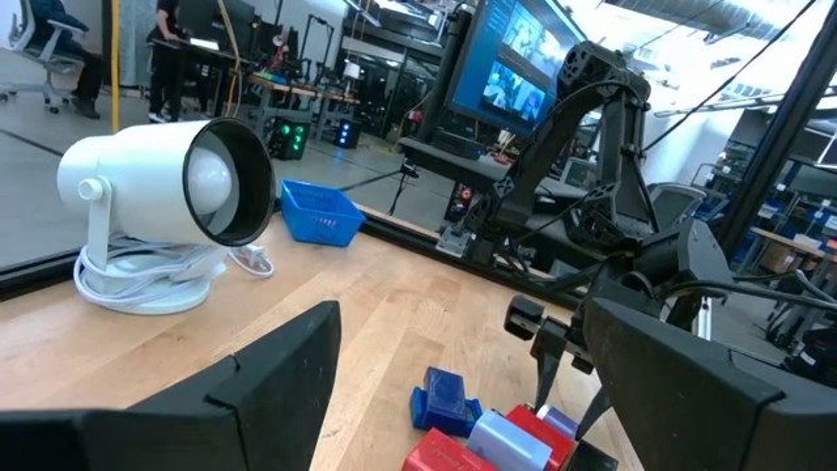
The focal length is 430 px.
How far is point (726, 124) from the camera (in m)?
3.843
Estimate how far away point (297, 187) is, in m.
0.737
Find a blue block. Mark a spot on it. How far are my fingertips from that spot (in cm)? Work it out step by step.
Where the fingertips would meet: pixel (461, 314), depth ≈ 11.0 cm
Blue block: pixel (442, 411), depth ≈ 33.6 cm
Ahead = object depth - fingertip depth = 33.6 - 11.0 = 22.6 cm
Right of the fingertips ≈ 0.7 cm
Down from the fingertips ≈ 11.7 cm
Distance = sqrt(ahead^2 + right^2 + down^2) = sqrt(22.6^2 + 0.7^2 + 11.7^2) = 25.5 cm
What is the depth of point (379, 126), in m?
4.769
